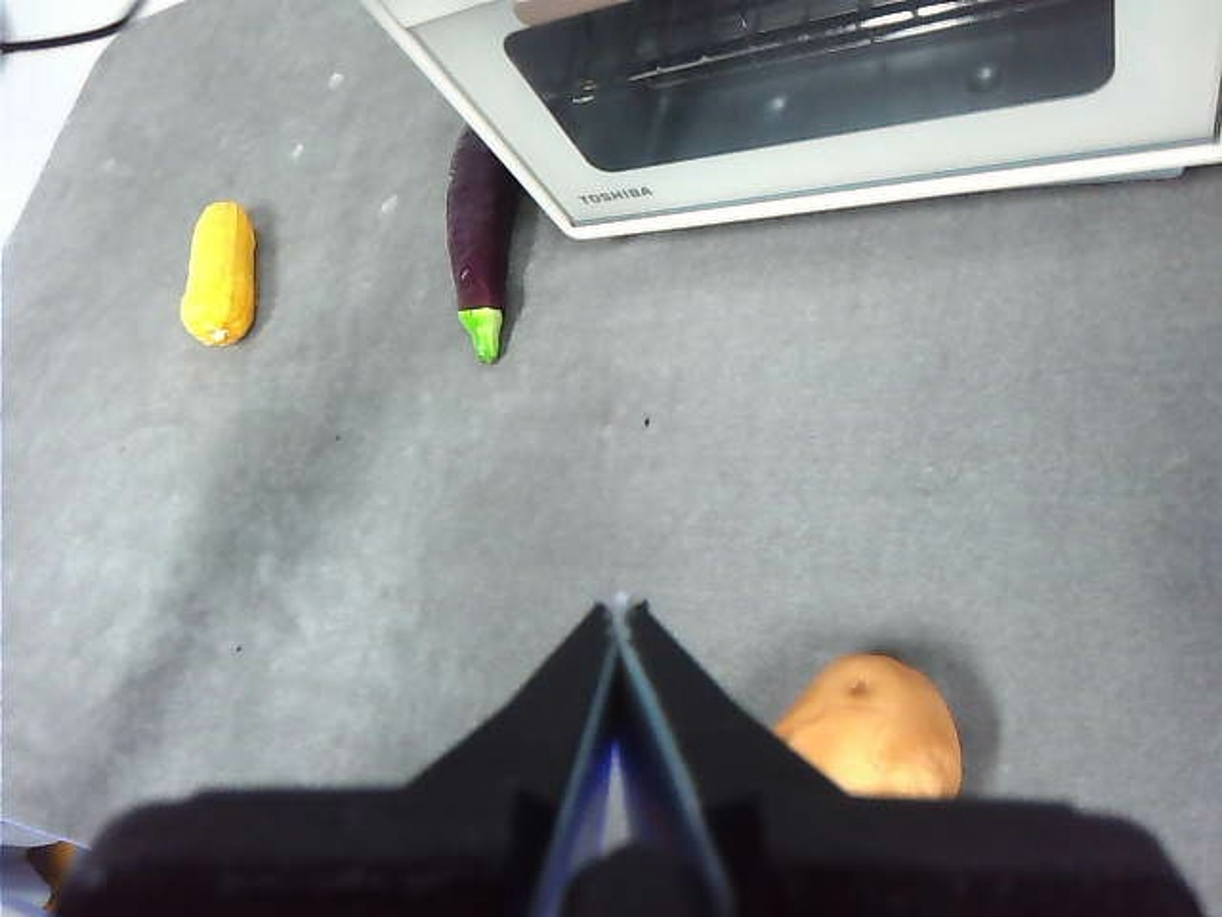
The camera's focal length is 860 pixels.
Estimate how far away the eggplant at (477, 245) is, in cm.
49.3
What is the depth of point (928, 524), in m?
0.35
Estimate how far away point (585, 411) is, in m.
0.45
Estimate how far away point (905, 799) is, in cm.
5.9
